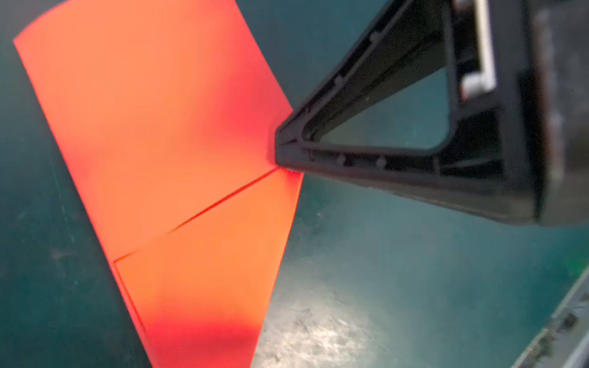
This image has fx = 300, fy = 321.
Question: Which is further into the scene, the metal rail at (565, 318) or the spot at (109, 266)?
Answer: The metal rail at (565, 318).

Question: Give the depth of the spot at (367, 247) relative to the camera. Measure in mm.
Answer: 171 mm.

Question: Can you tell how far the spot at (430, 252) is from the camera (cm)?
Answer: 18.5 cm.

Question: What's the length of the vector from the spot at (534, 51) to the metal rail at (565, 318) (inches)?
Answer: 8.2 in.

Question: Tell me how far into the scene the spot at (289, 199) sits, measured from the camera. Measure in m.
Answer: 0.156 m.

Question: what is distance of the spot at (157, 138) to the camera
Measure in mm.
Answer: 139 mm.

